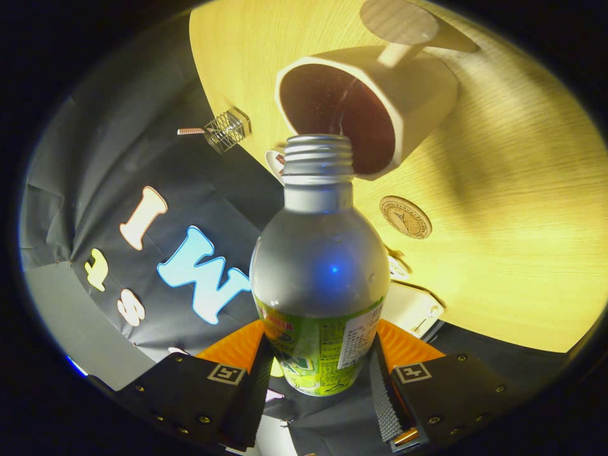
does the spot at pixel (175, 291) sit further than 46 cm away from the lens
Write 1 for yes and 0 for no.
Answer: 1
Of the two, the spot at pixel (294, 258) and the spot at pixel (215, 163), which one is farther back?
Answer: spot at pixel (215, 163)
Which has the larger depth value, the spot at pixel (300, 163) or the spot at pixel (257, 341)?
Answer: spot at pixel (257, 341)
